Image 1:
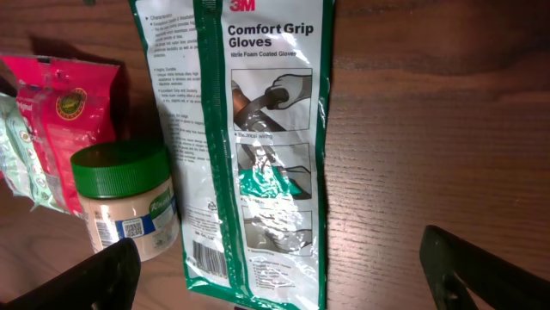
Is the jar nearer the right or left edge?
Left
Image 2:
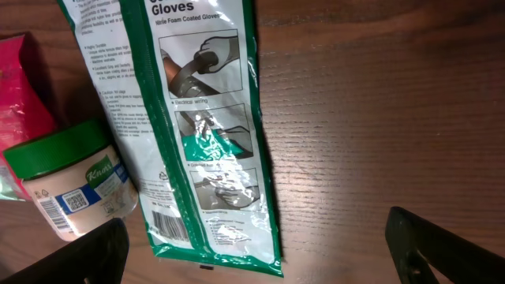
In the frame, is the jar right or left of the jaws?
Left
